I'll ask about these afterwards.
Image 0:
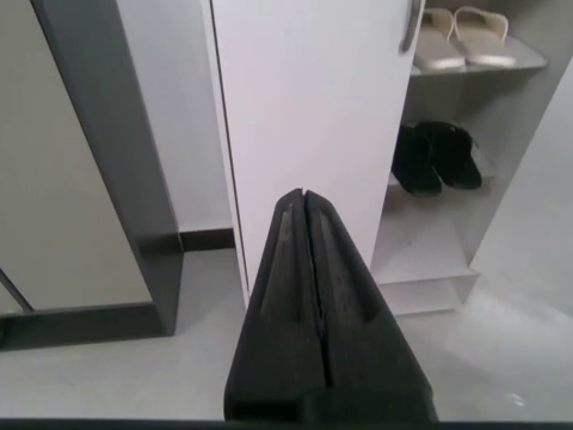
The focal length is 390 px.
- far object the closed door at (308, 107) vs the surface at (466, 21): the surface at (466, 21)
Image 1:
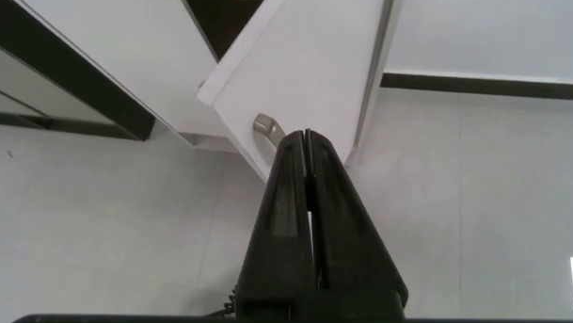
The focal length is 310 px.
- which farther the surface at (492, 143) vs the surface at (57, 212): the surface at (57, 212)
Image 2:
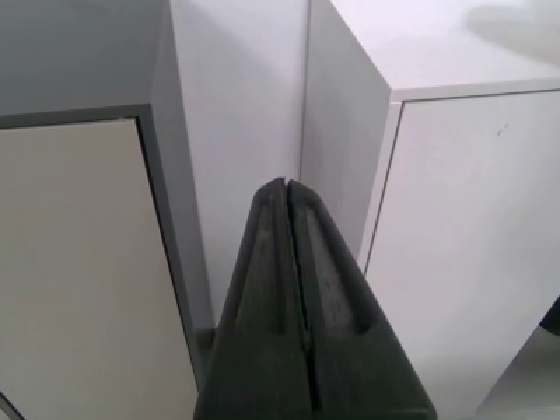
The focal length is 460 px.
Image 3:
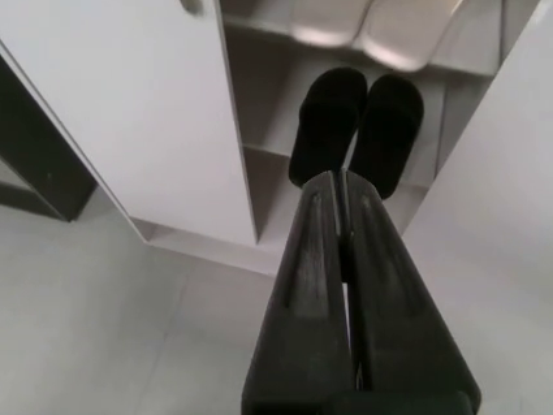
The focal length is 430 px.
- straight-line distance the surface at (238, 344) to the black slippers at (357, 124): 0.534 meters
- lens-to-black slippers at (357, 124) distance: 0.667 meters
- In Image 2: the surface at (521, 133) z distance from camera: 0.382 meters
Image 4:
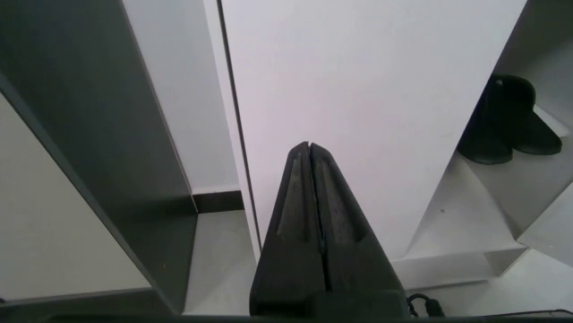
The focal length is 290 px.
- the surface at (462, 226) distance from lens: 0.604 meters
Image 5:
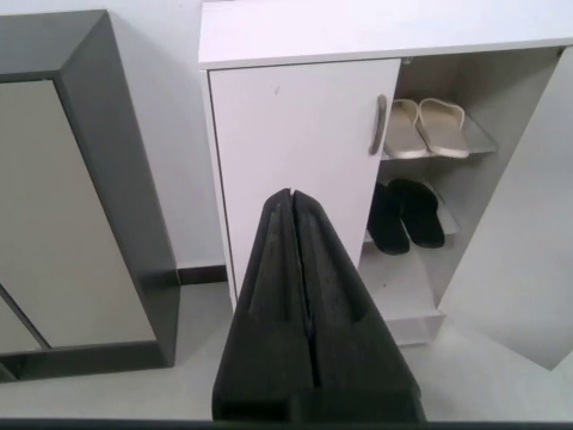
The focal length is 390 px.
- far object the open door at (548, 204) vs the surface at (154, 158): the surface at (154, 158)
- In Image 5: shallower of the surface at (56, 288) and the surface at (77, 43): the surface at (77, 43)
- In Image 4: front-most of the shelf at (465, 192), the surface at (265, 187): the surface at (265, 187)
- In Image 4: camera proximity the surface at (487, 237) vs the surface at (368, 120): the surface at (368, 120)
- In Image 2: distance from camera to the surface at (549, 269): 0.535 meters
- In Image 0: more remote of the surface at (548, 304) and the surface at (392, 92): the surface at (548, 304)
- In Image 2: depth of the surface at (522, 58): 0.372 meters
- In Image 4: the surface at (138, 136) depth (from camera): 0.501 meters
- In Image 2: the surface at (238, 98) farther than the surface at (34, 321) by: 0.189 meters
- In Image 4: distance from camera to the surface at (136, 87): 0.506 meters
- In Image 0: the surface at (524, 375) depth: 0.884 meters
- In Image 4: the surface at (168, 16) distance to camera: 0.498 meters
